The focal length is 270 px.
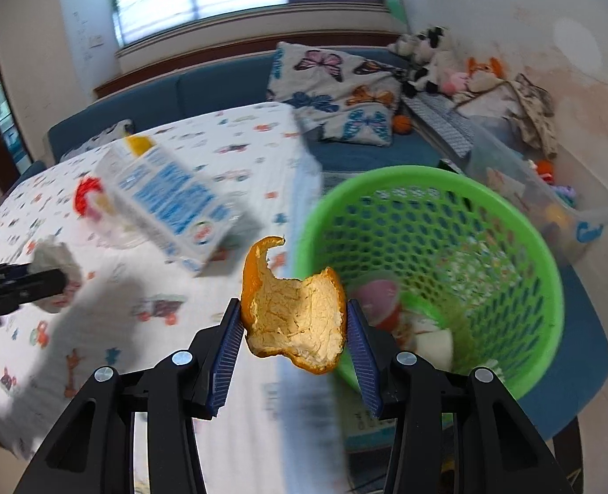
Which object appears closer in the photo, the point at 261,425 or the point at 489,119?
the point at 261,425

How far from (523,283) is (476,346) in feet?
0.385

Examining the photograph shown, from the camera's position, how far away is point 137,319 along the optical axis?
0.199 m

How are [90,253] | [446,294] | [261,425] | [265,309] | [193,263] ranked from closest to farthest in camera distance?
[265,309], [261,425], [193,263], [90,253], [446,294]

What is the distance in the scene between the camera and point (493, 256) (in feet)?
0.922

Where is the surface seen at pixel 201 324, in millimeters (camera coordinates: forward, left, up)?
(195, 79, -61)

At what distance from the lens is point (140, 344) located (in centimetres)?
18.2

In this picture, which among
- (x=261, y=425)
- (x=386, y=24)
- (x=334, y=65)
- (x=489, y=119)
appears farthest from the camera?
(x=386, y=24)

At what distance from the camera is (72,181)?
421mm

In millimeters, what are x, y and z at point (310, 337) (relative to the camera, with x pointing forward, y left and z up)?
(110, -3, -38)

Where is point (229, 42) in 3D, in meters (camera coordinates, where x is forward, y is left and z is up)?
(1.387, 0.489, 1.367)

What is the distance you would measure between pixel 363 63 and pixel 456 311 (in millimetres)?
1103

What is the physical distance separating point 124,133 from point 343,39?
131.1 centimetres

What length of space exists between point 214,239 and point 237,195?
0.365 feet

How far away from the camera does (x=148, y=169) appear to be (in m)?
0.197

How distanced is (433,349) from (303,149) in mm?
338

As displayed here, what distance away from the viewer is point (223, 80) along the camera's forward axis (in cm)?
107.4

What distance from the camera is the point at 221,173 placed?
34.8 centimetres

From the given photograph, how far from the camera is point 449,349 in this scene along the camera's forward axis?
31.3cm

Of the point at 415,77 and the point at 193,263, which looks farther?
the point at 415,77

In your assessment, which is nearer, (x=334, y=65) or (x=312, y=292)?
(x=312, y=292)

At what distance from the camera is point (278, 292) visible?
0.118 metres

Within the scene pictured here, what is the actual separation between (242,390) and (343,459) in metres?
0.080
